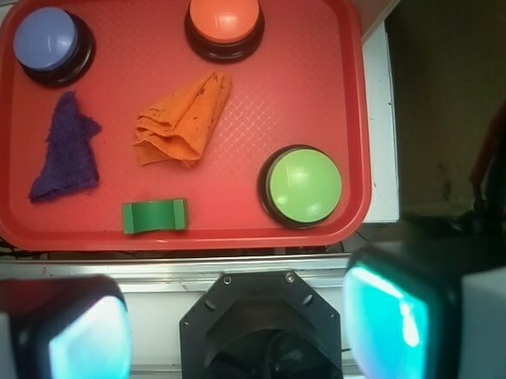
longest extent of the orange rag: 103 mm
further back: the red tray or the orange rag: the red tray
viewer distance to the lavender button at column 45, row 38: 288 mm
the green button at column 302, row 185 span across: 72 mm
